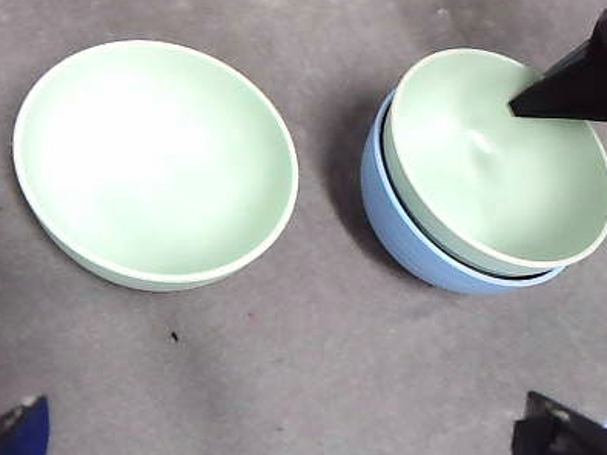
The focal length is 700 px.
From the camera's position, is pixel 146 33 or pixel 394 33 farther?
pixel 394 33

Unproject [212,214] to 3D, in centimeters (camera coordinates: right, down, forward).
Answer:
(-5.0, -0.7, 38.2)

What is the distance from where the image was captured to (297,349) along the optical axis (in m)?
0.374

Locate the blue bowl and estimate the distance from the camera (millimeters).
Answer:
(412, 231), 366 millimeters

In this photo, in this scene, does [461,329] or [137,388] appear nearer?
[137,388]

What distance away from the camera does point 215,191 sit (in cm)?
38.9

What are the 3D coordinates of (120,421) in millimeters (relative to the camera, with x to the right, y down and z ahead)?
(-88, 94, 329)

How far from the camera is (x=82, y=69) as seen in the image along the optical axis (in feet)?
1.173

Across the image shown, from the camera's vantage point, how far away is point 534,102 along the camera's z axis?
434 millimetres

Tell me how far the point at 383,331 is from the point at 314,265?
0.180 feet

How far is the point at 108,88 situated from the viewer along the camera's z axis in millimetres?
375

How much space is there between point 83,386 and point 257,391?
87mm

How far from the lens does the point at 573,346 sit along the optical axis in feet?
1.413

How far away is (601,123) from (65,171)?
38.7 cm

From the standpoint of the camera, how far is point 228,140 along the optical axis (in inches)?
15.53

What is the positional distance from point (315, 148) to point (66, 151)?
0.505 feet

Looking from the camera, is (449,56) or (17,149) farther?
(449,56)

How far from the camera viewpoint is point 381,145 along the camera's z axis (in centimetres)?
38.5
